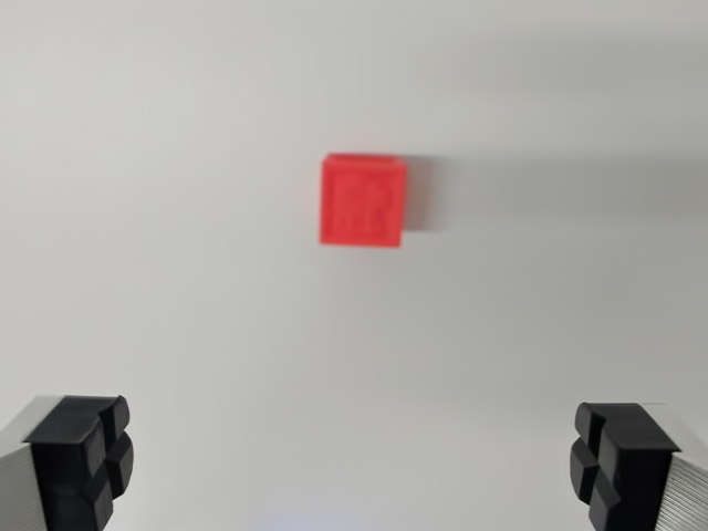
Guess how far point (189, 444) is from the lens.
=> 18.2 inches
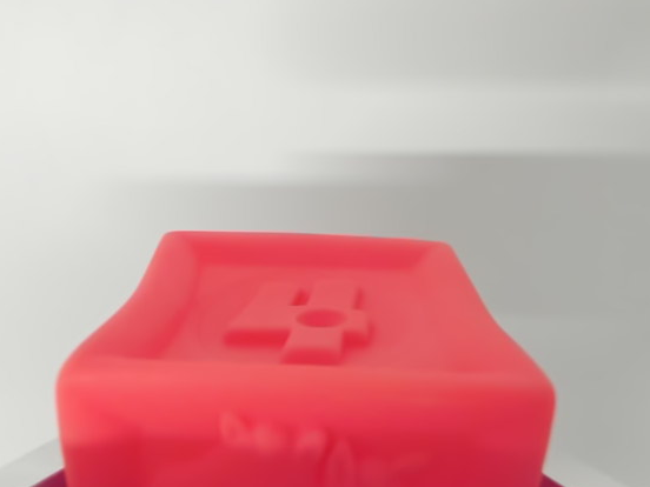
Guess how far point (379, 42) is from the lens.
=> 7.4 inches
